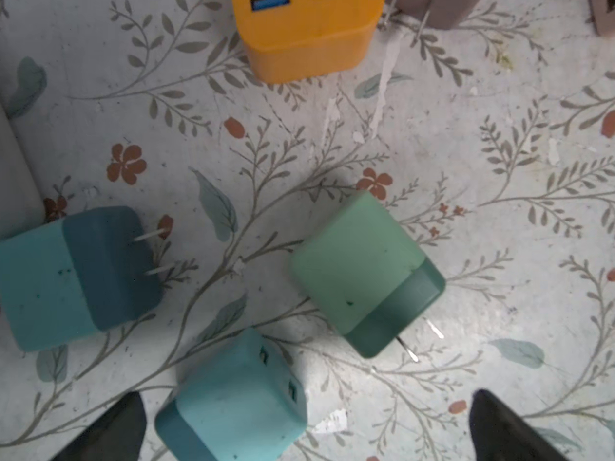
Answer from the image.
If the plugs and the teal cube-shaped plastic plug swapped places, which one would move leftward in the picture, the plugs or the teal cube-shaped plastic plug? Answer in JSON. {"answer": "the plugs"}
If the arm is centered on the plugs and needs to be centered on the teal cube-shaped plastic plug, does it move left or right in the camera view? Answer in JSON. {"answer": "left"}
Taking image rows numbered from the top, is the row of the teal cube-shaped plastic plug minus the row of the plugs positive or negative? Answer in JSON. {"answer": "positive"}
